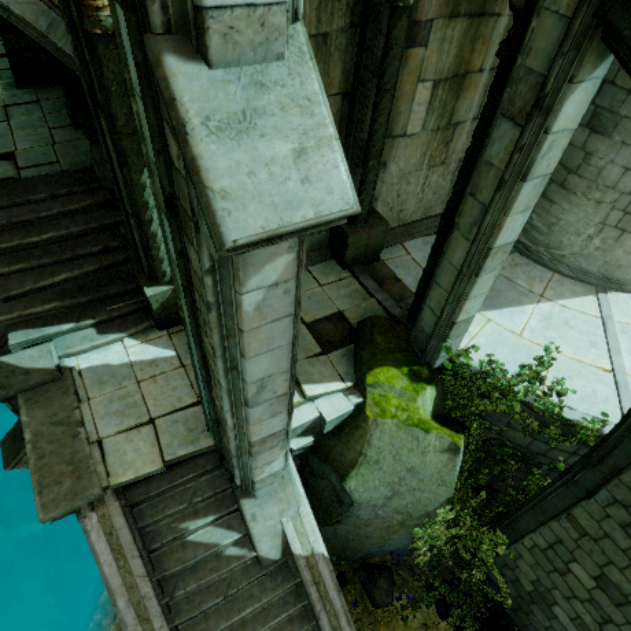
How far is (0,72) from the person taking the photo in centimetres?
1262

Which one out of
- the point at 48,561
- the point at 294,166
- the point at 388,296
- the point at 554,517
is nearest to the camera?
the point at 294,166

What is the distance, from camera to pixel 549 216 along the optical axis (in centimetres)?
1012

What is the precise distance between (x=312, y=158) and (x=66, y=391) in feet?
21.0

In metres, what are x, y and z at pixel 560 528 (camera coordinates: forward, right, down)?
(6.36, 3.62, 3.18)

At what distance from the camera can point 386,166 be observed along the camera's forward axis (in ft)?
30.2

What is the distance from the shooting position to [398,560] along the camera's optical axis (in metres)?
8.77

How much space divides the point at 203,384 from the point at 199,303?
1.48 metres

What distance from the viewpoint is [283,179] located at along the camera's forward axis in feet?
8.43

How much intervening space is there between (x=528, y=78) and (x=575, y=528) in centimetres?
582

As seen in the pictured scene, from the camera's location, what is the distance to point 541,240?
10501mm

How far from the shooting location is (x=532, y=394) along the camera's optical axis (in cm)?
756

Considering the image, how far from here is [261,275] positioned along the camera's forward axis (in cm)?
333

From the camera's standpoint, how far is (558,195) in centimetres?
979

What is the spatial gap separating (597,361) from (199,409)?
7556mm

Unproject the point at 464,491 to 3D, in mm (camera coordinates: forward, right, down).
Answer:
(8469, 2921, 3499)

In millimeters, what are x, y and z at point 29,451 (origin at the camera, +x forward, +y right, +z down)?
(6323, -4279, 2057)

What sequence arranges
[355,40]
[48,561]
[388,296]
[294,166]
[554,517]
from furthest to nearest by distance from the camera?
[48,561], [388,296], [355,40], [554,517], [294,166]

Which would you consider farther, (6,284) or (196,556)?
(6,284)

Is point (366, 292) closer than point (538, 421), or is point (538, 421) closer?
point (538, 421)

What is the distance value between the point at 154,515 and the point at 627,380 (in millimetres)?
8683

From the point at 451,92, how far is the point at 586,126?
2708mm

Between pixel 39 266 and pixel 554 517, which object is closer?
pixel 554 517
